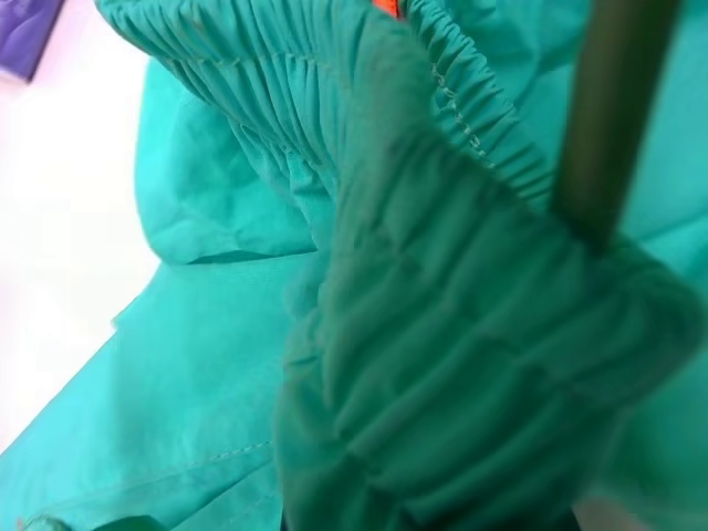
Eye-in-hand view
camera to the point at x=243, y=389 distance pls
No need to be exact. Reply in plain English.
It's 14 centimetres away.
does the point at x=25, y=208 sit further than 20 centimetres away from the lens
yes
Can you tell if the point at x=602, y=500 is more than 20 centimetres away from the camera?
no
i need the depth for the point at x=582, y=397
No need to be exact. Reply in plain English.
Somewhere near 7 centimetres.
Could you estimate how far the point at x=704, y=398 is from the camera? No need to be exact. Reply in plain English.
9 centimetres from the camera.
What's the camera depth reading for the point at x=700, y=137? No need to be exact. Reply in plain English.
Roughly 11 centimetres from the viewpoint.
